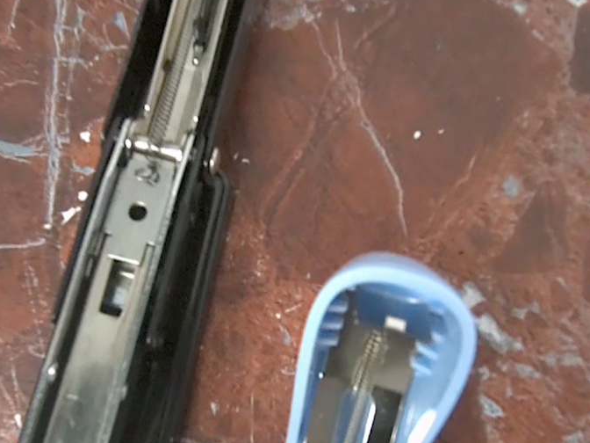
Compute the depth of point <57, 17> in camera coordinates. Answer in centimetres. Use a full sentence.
Point <57, 17> lies at roughly 16.7 cm from the camera.

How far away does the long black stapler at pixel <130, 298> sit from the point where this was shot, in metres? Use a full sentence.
Measured from the camera, the long black stapler at pixel <130, 298> is 0.119 m away.

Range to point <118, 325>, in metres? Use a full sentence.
The z-distance from the camera to point <118, 325> is 0.117 m.

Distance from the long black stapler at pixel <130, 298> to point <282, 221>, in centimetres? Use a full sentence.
The Euclidean distance from point <282, 221> to the long black stapler at pixel <130, 298> measures 4.8 cm.

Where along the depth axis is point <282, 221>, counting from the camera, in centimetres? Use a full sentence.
The distance between the lens and point <282, 221> is 15.4 cm.

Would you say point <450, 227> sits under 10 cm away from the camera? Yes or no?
no

